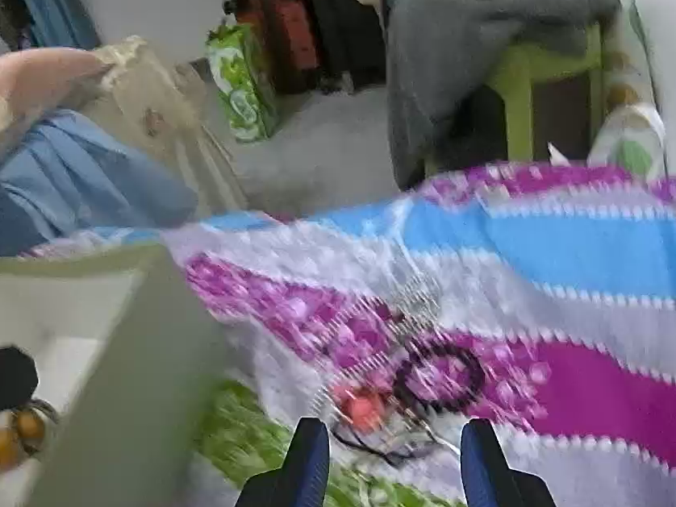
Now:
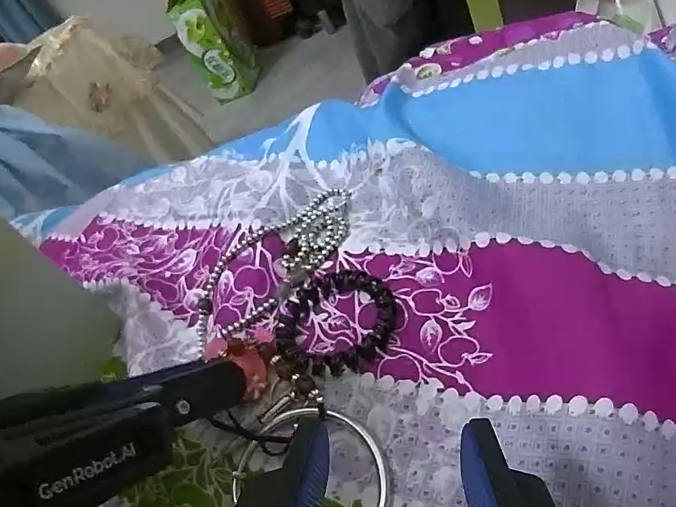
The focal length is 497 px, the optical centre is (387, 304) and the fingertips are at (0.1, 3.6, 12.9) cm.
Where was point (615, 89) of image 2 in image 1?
[639, 240]
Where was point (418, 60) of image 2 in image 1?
[486, 176]
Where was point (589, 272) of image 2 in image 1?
[612, 364]
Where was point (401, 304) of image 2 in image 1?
[484, 370]
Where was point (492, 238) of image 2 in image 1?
[553, 336]
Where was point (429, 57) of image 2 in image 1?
[496, 177]
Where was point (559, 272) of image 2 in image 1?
[594, 362]
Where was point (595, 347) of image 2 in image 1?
[613, 412]
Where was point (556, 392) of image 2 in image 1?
[590, 435]
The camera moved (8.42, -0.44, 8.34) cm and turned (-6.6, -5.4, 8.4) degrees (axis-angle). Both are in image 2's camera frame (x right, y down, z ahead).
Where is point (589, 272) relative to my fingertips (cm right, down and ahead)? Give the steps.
Match in image 1: (612, 364)
Lens distortion: too large to triangulate
Depth by eye: about 17.6 cm
Right of the camera: about 7.6 cm
Down from the camera: about -1.2 cm
Offset = (right, down, depth) - fingertips = (7.6, -1.2, 17.6) - (0.1, 3.6, 12.9) = (7.5, -4.8, 4.7) cm
Between the fingers? no
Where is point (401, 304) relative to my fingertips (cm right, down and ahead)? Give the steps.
Match in image 1: (484, 370)
Lens distortion: small
Without the rotation = (484, 370) rotated by (6.6, 5.4, -8.4) degrees = (537, 295)
Disparity in x = 537 - 401 = 136 px
Pixels from centre = 537 - 387 = 150 px
Depth = (focal length * move right - pixels from centre * move ahead) / disparity = (497 * 8.42 - 150 * 8.34) / 136 = (4184.74 - 1251) / 136 = 2933.74 / 136 = 21.6 cm
Right of the camera = (x - centre x) * depth / focal length = (401 - 387) * 21.6 / 497 = 0.6 cm
Down from the camera = (y - centre y) * depth / focal length = (304 - 304) * 21.6 / 497 = 0.0 cm
Offset = (right, down, depth) - fingertips = (0.6, 0.0, 21.6) - (0.1, 3.6, 12.9) = (0.5, -3.6, 8.7) cm
Between the fingers? no
